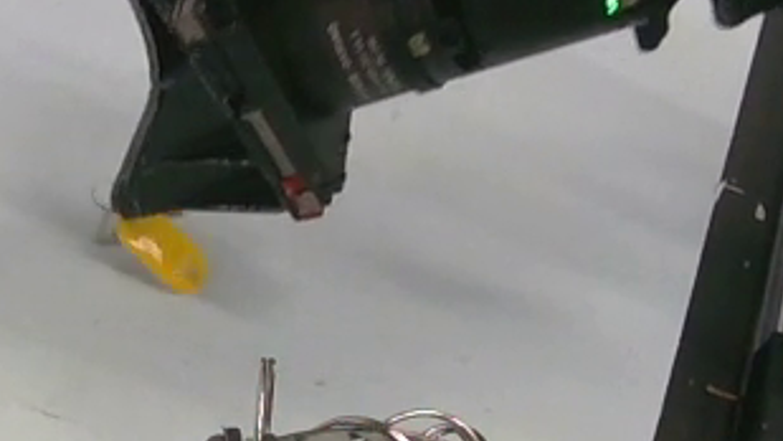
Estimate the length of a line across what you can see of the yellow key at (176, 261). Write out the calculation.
True span ≈ 4.1 cm
Endpoints: (134, 219), (202, 287)
Span in the image = √((202 - 134)² + (287 - 219)²) = 96 px
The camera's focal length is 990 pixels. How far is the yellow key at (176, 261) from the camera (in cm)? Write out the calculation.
Distance = focal length · true span / span in the image = 990 · 4.1 / 96 = 42.3 cm
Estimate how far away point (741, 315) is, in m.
0.47
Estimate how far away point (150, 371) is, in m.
0.40
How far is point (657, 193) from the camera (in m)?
0.49
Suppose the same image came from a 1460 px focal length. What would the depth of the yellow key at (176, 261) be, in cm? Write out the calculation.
Distance = focal length · true span / span in the image = 1460 · 4.1 / 96 = 62.4 cm
